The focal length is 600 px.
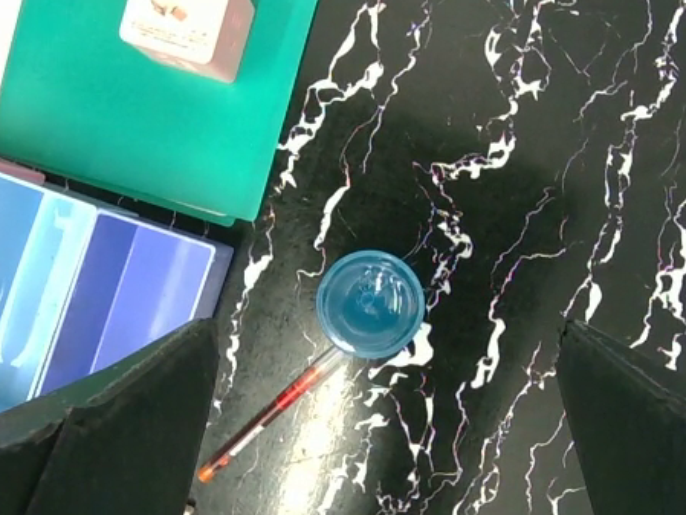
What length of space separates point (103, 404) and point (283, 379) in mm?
344

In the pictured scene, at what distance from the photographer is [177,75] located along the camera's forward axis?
0.435 meters

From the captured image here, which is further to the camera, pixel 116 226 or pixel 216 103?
pixel 216 103

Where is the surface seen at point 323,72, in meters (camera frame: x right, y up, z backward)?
(-0.014, 0.133, -0.430)

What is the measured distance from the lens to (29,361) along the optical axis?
1.452 feet

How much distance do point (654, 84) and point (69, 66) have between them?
1.382 ft

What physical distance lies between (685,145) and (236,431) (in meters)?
0.384

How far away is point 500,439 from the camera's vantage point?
42.2cm

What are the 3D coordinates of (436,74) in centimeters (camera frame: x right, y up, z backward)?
(6.7, 13.2, -42.5)

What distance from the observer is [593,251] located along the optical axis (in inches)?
16.42

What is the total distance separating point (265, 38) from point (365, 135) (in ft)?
0.327

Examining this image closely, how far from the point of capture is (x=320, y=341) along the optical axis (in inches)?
16.96

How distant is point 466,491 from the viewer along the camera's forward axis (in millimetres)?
424

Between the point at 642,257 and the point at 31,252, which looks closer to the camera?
the point at 642,257

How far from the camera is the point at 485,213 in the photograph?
16.63 inches

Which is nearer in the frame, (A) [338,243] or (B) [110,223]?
(B) [110,223]

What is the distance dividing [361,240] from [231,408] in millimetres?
152

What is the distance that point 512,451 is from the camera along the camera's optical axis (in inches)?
16.59

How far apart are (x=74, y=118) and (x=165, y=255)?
0.119 m

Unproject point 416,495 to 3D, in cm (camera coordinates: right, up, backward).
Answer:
(5.3, -17.1, -42.6)

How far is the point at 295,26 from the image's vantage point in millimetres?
430
